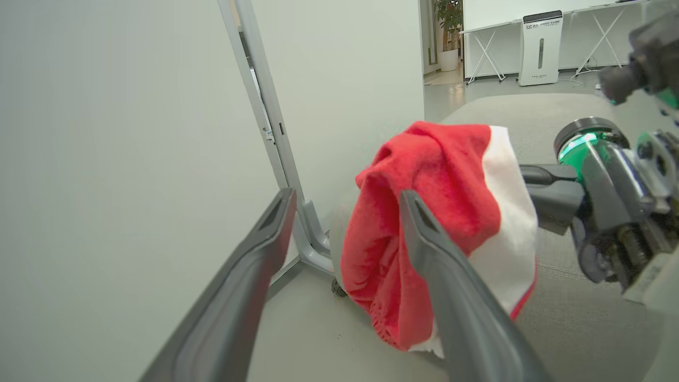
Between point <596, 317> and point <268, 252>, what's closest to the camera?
Point <268, 252>
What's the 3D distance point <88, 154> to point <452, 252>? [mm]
603 mm
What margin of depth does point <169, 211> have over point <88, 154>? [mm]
112 mm
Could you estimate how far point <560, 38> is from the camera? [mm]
2690 mm
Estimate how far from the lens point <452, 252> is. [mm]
76 mm
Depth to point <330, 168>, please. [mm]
925 mm
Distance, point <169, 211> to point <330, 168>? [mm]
514 mm
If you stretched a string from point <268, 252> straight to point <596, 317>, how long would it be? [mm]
441 mm
